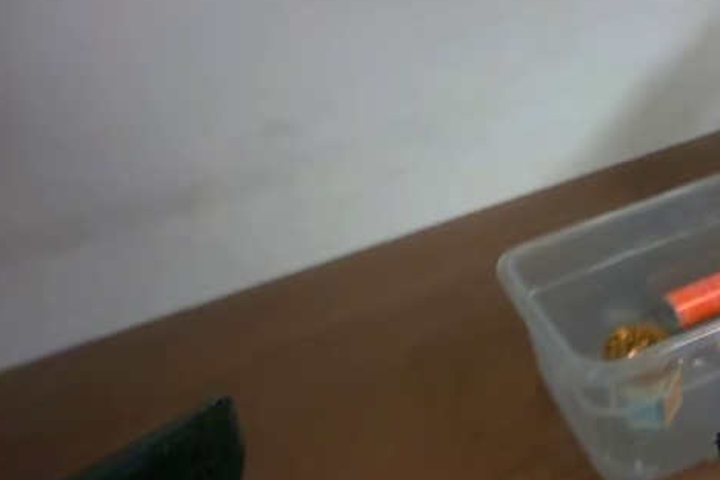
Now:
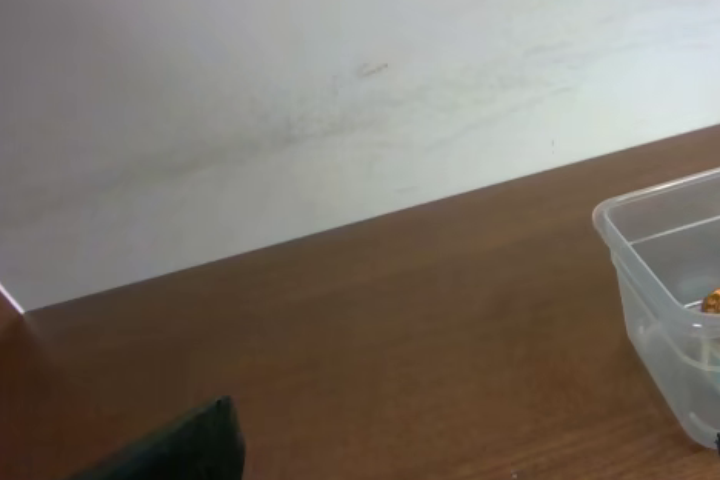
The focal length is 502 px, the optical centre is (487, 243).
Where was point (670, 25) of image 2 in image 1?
[566, 74]
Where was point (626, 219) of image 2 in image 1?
[530, 266]
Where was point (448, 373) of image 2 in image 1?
[365, 436]
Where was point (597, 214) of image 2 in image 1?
[501, 266]
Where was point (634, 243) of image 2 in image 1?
[536, 292]
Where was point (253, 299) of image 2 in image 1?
[152, 374]
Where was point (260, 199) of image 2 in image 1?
[160, 263]
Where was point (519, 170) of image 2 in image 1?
[434, 216]
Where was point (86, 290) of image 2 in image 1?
out of view
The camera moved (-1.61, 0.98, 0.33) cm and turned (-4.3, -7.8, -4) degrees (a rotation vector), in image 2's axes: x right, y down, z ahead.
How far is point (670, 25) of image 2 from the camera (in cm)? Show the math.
Match in image 1: (566, 74)
Lens distortion: small
With the camera's turn undone = (566, 74) rotated by (4.3, 7.8, 4) degrees = (655, 33)
Parallax in x = 655 − 670 = -15 px
Pixels from centre = 655 − 487 = 168 px
Depth = (focal length × move right − pixels from centre × move ahead) / parallax = (502 × (-1.61) − 168 × 0.33) / (-15) = (-808.22 − 55.44) / (-15) = -863.66 / (-15) = 57.6 cm
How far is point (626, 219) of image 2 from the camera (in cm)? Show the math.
Match in image 1: (530, 266)
Lens distortion: small
With the camera's turn undone = (530, 266) rotated by (4.3, 7.8, 4) degrees = (600, 234)
Parallax in x = 600 − 626 = -26 px
Pixels from centre = 600 − 487 = 113 px
Depth = (focal length × move right − pixels from centre × move ahead) / parallax = (502 × (-1.61) − 113 × 0.33) / (-26) = (-808.22 − 37.29) / (-26) = -845.51 / (-26) = 32.5 cm
